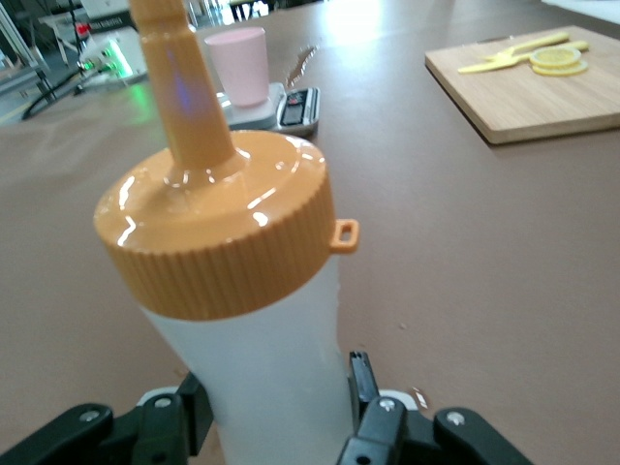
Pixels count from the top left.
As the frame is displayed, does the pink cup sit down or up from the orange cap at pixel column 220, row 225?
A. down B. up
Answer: B
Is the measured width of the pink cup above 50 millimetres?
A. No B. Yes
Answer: B
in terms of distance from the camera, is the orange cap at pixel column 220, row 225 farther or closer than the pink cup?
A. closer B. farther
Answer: A
